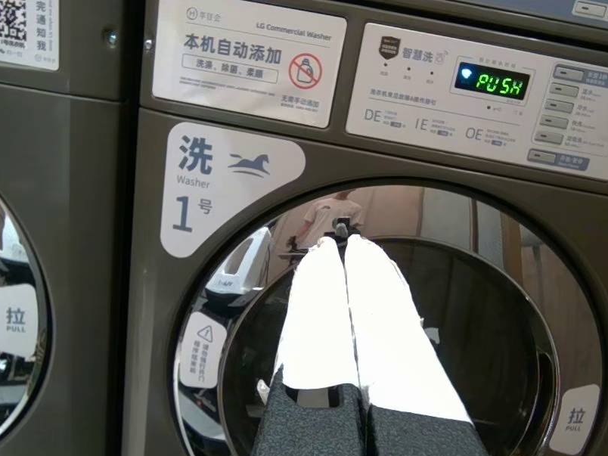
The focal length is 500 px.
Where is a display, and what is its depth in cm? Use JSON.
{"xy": [479, 78], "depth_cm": 47.8}
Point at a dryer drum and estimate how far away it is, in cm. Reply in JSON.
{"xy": [497, 290], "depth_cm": 57.1}
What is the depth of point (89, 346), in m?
0.66
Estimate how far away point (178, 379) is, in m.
0.62
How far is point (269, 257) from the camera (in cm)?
56.2
